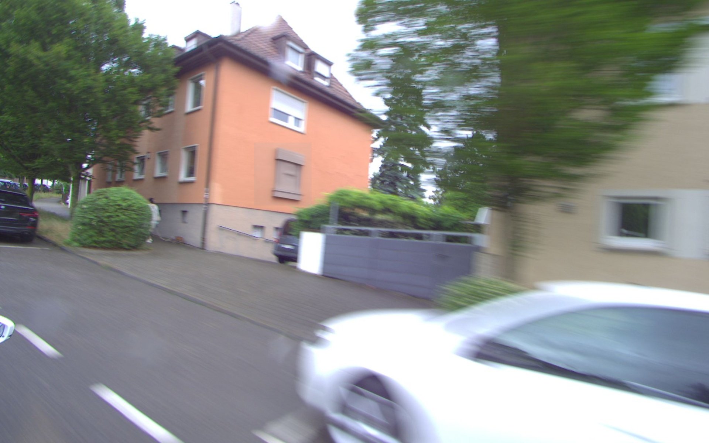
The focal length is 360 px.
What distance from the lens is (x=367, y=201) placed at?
12005 millimetres

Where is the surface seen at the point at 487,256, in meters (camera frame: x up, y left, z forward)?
(-0.54, -2.98, 8.22)

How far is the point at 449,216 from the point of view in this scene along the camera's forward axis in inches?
668

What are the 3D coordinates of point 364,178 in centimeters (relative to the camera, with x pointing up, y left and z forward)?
(296, -48, 2110)

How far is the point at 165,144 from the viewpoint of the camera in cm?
1685

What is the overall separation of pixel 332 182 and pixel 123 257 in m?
10.6

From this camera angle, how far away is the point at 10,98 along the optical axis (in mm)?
12822

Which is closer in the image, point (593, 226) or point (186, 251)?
point (593, 226)

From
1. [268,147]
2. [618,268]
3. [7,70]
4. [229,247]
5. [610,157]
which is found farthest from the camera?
[268,147]

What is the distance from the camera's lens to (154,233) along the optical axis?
1457cm

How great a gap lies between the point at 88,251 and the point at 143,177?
29.3 feet

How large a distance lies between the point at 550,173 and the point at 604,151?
59 cm

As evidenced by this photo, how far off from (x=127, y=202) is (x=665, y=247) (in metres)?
13.5

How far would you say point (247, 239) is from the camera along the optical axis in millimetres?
15249

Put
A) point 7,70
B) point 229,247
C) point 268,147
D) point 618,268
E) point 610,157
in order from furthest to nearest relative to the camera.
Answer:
1. point 268,147
2. point 229,247
3. point 7,70
4. point 618,268
5. point 610,157

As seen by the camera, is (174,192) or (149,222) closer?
(149,222)

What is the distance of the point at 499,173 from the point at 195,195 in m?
13.5

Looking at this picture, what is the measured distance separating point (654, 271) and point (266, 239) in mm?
13215

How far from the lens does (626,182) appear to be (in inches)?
277

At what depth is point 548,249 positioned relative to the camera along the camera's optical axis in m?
7.61

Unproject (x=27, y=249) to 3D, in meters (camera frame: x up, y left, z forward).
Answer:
(-0.46, 8.87, 9.84)

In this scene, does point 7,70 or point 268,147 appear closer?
point 7,70

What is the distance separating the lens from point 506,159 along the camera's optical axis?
428 centimetres
